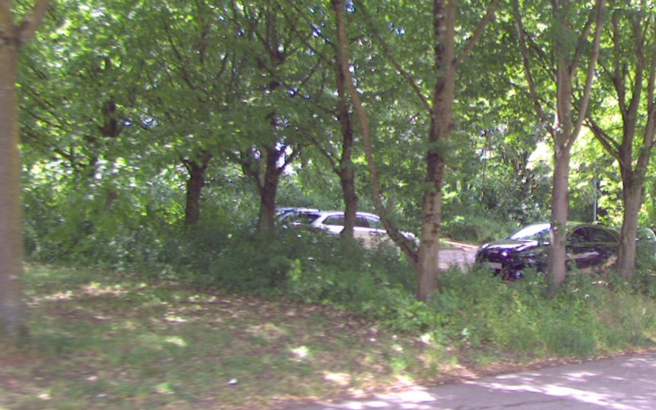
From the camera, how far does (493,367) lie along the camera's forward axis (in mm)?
7603

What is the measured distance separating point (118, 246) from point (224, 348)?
6.97 m

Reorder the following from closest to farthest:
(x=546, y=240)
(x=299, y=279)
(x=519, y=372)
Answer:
(x=519, y=372) < (x=299, y=279) < (x=546, y=240)

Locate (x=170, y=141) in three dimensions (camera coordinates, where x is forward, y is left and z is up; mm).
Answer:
(10981, 2261, 875)

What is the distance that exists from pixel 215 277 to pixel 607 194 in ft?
48.9

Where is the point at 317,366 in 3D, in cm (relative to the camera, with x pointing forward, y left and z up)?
(697, 10, -150)

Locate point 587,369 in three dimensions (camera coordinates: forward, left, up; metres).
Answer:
(7.73, -2.87, -1.75)

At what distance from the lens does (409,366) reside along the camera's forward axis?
23.7ft

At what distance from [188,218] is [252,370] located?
1324 cm

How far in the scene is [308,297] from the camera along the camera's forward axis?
9910 millimetres

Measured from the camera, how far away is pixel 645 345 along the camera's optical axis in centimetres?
945

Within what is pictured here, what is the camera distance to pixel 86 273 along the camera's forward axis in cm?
1258

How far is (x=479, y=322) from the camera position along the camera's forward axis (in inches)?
349

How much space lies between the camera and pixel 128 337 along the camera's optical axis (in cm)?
724

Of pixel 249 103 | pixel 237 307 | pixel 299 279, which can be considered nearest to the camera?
pixel 237 307

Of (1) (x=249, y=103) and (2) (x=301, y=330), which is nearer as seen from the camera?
(2) (x=301, y=330)

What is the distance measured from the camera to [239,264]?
1165 centimetres

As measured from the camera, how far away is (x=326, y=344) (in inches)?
308

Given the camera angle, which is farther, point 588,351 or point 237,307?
point 237,307

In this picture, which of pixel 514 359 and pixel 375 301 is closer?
pixel 514 359

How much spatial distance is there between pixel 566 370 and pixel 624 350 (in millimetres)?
1896

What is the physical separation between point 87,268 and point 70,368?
7.53 metres

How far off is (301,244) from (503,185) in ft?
129
